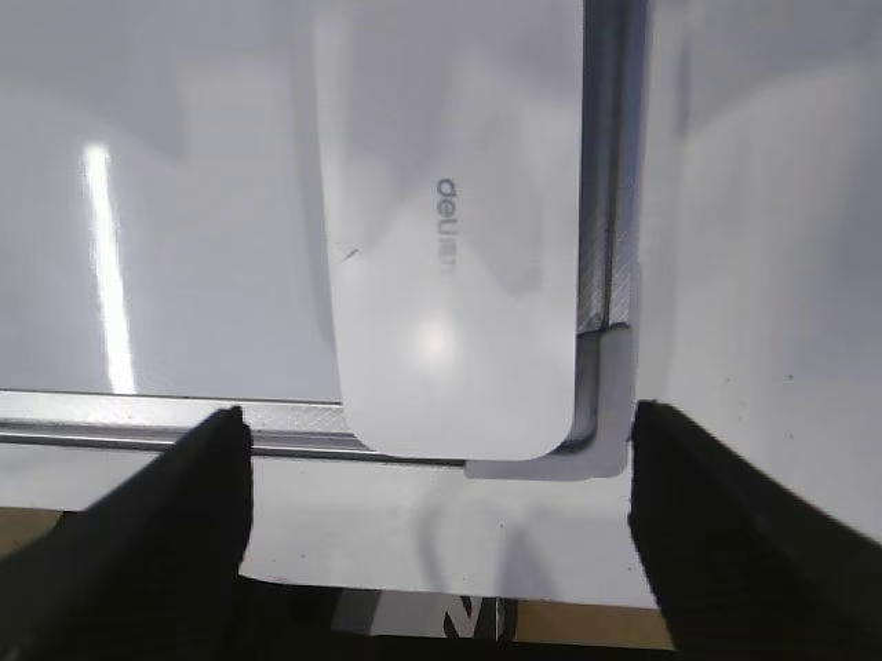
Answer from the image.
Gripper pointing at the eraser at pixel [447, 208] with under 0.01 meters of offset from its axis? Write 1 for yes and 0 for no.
0

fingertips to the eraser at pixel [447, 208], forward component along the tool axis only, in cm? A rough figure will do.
6 centimeters ahead.

